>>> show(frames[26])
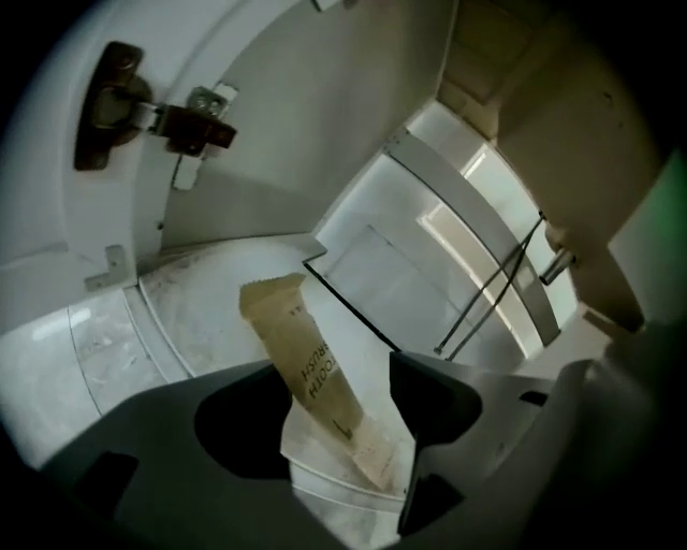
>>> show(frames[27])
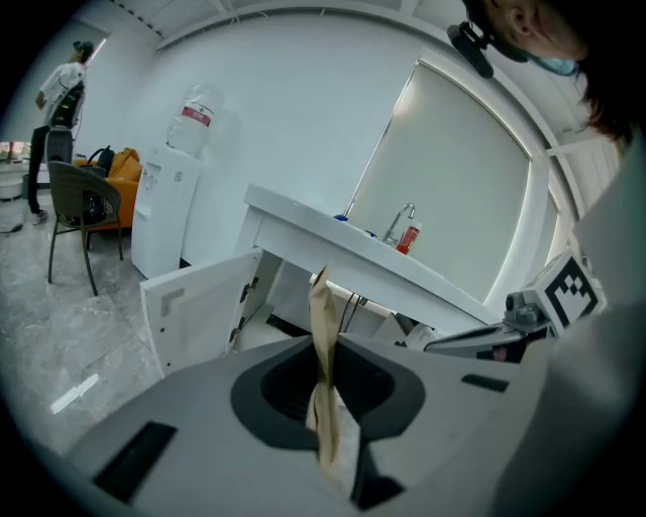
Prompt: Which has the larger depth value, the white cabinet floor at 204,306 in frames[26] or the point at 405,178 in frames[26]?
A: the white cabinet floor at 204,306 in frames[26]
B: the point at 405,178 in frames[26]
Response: B

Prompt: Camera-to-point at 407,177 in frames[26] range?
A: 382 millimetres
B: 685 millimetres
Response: A

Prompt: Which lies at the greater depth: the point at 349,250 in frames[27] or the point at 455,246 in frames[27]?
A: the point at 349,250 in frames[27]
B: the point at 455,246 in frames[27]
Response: B

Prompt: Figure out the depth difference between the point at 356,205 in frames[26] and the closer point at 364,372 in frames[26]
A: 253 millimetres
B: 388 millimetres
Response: A

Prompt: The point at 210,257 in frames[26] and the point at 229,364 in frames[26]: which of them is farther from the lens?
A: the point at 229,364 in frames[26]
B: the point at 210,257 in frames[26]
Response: B

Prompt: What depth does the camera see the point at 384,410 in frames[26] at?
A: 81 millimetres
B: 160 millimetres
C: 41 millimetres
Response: B

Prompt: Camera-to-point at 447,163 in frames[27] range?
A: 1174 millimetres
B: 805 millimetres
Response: B

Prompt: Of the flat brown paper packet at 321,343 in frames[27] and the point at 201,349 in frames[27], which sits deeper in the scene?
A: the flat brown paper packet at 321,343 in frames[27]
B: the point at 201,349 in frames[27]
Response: B

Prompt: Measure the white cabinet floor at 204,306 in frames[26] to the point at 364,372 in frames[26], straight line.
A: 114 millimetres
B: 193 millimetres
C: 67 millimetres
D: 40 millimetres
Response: B

